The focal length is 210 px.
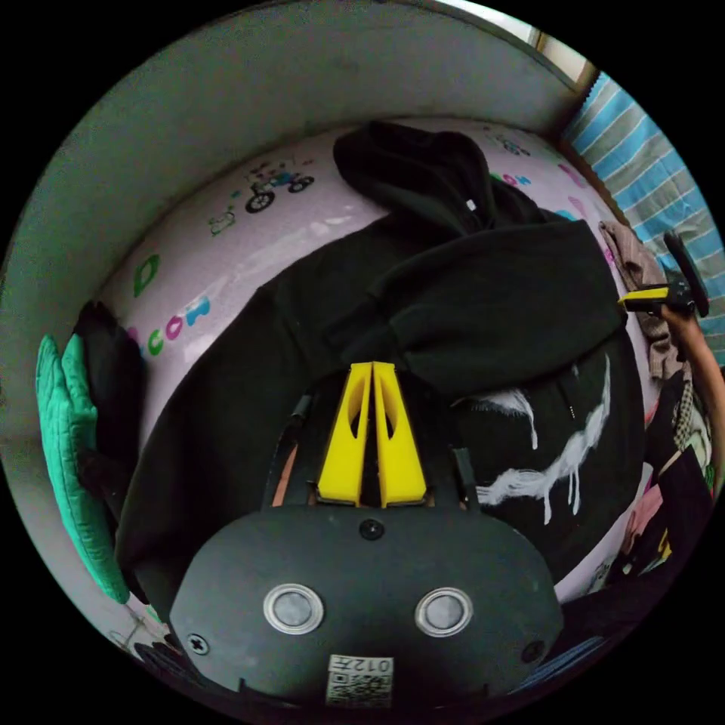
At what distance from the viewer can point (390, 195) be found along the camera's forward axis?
216mm

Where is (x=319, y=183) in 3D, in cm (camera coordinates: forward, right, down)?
(27.3, -8.1, -30.9)

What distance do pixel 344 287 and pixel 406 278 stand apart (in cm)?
6.9

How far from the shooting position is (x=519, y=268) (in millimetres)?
225

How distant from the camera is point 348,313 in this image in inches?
8.68

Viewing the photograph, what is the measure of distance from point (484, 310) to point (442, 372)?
0.097 meters

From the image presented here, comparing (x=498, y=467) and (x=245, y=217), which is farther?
(x=245, y=217)

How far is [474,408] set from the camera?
221mm

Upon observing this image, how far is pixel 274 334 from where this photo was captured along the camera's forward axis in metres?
0.217

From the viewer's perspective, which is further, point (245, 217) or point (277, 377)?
point (245, 217)

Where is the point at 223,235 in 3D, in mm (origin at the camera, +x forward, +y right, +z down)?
(262, -238, -218)

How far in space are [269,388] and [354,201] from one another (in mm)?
293

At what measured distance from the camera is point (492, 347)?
219 millimetres

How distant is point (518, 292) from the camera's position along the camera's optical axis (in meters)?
0.224

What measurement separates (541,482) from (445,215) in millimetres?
377

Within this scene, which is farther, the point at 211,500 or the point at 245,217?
the point at 245,217

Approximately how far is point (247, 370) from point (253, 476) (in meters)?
0.120

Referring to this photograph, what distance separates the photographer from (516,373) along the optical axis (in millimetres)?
206

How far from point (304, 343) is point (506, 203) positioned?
37.4 cm

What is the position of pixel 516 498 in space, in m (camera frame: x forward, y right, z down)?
(0.204, 0.195, 0.170)

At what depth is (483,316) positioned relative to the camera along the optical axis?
0.724ft
